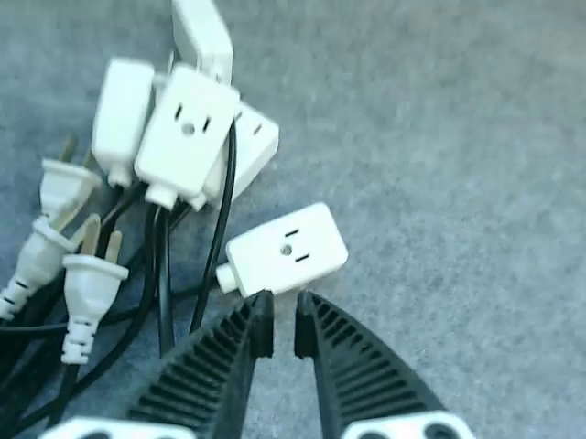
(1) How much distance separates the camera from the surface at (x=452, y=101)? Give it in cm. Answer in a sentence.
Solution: In camera coordinates, the surface at (x=452, y=101) has a depth of 25.9 cm.
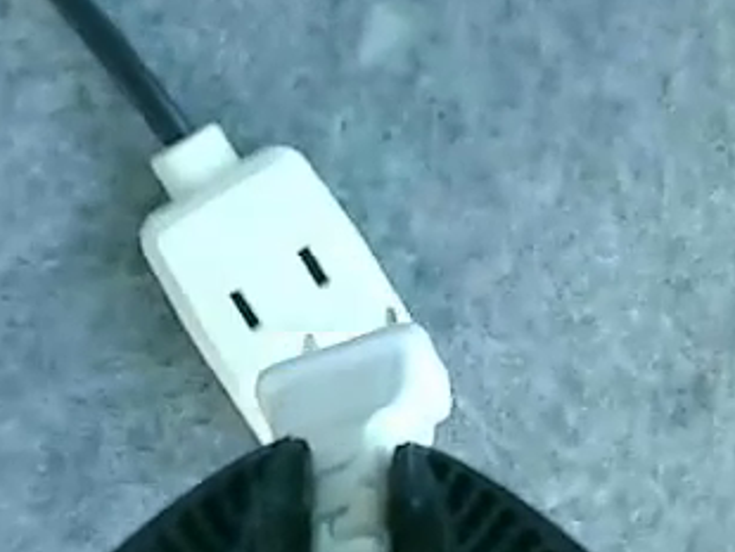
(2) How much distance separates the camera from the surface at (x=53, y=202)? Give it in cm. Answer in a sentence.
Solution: In camera coordinates, the surface at (x=53, y=202) has a depth of 16.9 cm.
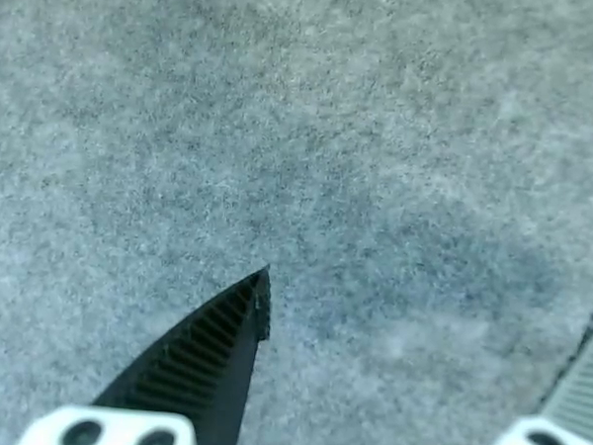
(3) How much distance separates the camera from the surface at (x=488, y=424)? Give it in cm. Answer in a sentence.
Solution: In camera coordinates, the surface at (x=488, y=424) has a depth of 12.5 cm.
